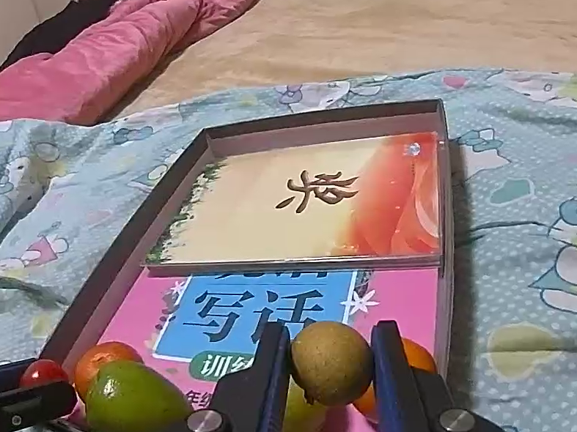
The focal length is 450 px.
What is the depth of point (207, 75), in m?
0.64
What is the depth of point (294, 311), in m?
0.25
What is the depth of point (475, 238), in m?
0.26
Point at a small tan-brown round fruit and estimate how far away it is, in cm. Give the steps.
Position in the image: (331, 355)
Opposite edges: (331, 321), (331, 406)
Span in the image = 406 − 321 = 85 px
Actual span ≈ 2.2 cm
Distance = focal length × actual span ÷ span in the image = 450 × 2.2 ÷ 85 = 11.6 cm
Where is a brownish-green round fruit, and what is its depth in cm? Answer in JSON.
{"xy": [132, 402], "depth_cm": 16.8}
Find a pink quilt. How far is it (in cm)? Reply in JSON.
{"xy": [63, 91], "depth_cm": 57.2}
